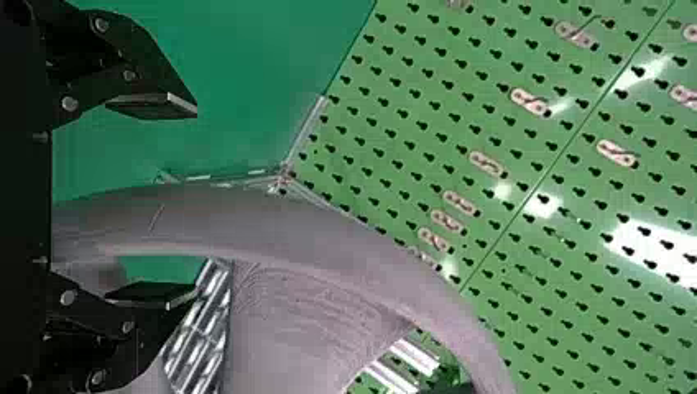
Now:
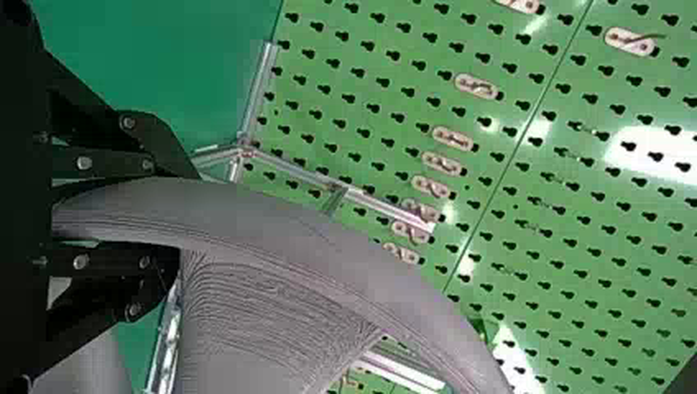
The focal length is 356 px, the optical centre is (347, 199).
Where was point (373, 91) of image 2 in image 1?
[400, 150]
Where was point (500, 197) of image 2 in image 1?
[491, 260]
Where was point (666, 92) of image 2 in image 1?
[641, 199]
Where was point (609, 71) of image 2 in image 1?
[596, 173]
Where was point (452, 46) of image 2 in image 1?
[471, 128]
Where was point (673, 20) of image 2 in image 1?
[651, 143]
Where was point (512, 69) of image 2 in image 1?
[517, 155]
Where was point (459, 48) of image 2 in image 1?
[476, 130]
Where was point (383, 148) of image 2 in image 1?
[399, 199]
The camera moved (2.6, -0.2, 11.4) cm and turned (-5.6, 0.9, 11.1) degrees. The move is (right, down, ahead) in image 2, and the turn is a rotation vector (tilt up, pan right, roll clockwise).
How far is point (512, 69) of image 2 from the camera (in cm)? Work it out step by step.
Match in image 1: (517, 155)
Lens distortion: small
With the camera's turn undone = (517, 155) rotated by (5.6, -0.9, -11.1) degrees = (499, 88)
Disparity in y = 88 − 69 = 19 px
Pixels from centre = 88 − 199 = -111 px
Depth = (focal length × move down − pixels from centre × move ahead) ÷ disparity = (356 × (-0.2) − (-111) × 11.4) ÷ 19 = (-71.2 − (-1265.4)) ÷ 19 = 1194.2 ÷ 19 = 62.9 cm
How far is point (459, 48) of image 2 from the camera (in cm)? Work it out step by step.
Match in image 1: (476, 130)
Lens distortion: small
With the camera's turn undone = (476, 130) rotated by (5.6, -0.9, -11.1) degrees = (454, 70)
Disparity in y = 70 − 48 = 22 px
Pixels from centre = 70 − 199 = -129 px
Depth = (focal length × move down − pixels from centre × move ahead) ÷ disparity = (356 × (-0.2) − (-129) × 11.4) ÷ 22 = (-71.2 − (-1470.6)) ÷ 22 = 1399.4 ÷ 22 = 63.6 cm
